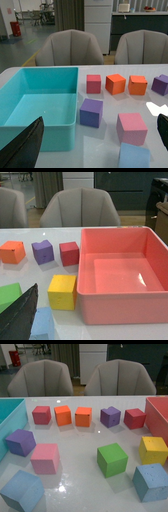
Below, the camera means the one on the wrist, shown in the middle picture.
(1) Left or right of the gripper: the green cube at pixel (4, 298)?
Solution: left
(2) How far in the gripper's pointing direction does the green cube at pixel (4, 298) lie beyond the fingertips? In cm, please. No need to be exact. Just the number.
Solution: 18
